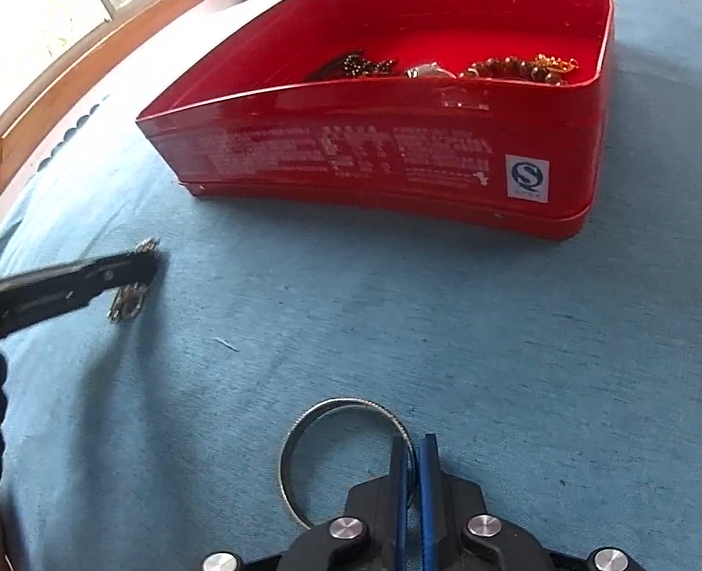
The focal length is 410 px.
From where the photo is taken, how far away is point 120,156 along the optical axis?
386 millimetres

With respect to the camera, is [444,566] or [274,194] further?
[274,194]

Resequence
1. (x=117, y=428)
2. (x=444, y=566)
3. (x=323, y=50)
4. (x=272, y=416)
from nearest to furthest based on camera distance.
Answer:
1. (x=444, y=566)
2. (x=272, y=416)
3. (x=117, y=428)
4. (x=323, y=50)

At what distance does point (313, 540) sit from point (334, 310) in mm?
103

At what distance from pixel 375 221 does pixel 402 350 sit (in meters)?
0.07

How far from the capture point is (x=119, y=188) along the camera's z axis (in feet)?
1.08

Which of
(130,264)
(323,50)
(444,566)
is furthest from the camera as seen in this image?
(323,50)

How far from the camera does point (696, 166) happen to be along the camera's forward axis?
0.467ft

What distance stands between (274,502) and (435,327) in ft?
0.29

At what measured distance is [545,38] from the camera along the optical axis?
0.812 feet

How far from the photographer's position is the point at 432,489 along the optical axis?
8.5 centimetres

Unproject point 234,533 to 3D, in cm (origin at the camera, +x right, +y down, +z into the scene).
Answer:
(-4.8, 9.0, 12.9)

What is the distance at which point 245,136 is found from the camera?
18.2cm

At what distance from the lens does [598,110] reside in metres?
0.10

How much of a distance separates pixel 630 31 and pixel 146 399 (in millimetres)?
424

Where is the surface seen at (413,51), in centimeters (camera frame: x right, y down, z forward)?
(4.1, -18.7, 28.2)

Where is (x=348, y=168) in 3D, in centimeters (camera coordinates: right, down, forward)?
(-0.2, -5.0, 17.0)

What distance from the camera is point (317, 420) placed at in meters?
0.14

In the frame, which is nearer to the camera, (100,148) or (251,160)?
(251,160)

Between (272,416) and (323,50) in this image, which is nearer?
(272,416)

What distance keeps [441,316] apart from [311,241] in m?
0.07

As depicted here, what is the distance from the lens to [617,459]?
0.10 m

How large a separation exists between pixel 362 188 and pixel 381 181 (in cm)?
1.3
